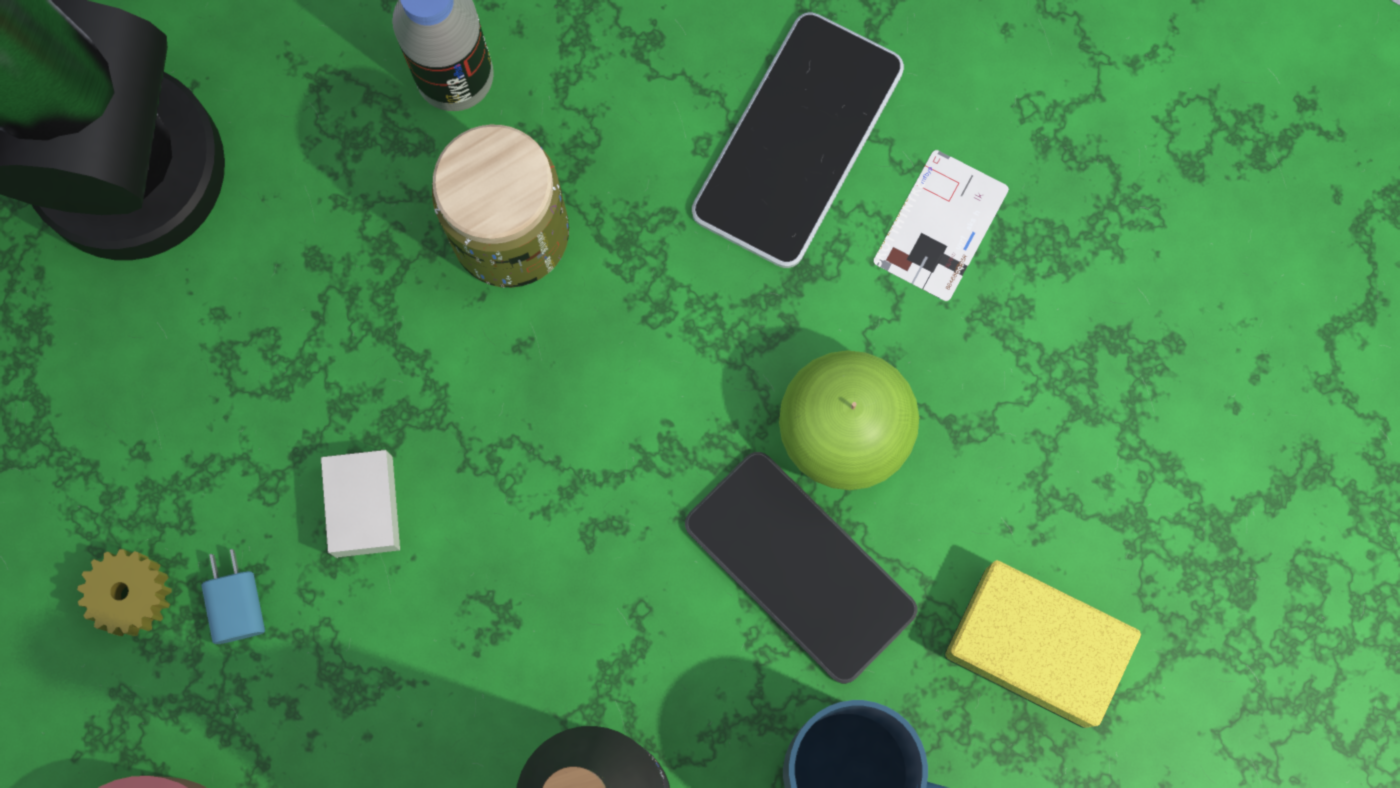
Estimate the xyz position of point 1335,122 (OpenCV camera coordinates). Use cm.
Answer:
(40.7, -17.4, 128.4)

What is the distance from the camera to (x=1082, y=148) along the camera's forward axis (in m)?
1.282

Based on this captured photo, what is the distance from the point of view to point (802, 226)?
4.150 feet

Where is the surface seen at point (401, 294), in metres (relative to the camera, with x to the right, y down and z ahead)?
(-0.189, -0.063, 1.267)

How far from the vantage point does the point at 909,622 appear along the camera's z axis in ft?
3.986

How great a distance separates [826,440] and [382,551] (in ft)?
0.931

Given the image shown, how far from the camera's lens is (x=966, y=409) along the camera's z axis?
49.16 inches

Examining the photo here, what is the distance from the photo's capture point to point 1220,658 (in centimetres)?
121.6

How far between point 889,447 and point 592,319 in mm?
213

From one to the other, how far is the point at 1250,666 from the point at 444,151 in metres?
0.574

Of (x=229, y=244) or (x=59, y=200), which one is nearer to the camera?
(x=59, y=200)

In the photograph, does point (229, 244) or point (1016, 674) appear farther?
point (229, 244)

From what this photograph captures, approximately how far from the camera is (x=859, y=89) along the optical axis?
1283mm

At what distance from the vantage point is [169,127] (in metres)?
1.254

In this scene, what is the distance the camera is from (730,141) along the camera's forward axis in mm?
1277

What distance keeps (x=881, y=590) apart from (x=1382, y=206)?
15.96 inches

